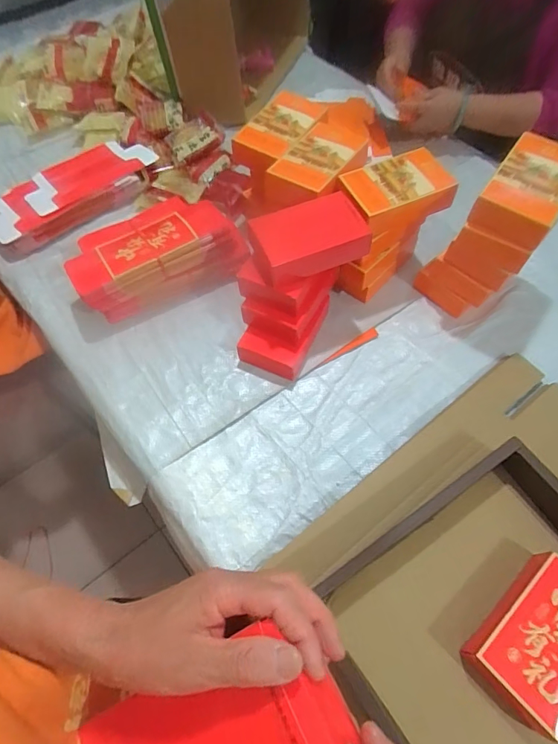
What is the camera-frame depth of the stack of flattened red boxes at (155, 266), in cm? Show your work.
Opposite edges: (76, 292), (235, 224)
Actual span across the view ≈ 31.0 cm
Span in pixels = √((235 - 76)² + (292 - 224)²) = 173 px
Focal length ≈ 440 px
Distance = focal length · actual span / span in pixels = 440 · 31.0 / 173 = 78.8 cm
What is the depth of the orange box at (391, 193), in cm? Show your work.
Opposite edges: (358, 210), (447, 171)
Actual span across the view ≈ 15.3 cm
Span in pixels = √((447 - 358)² + (210 - 171)²) = 97 px
Distance = focal length · actual span / span in pixels = 440 · 15.3 / 97 = 69.4 cm
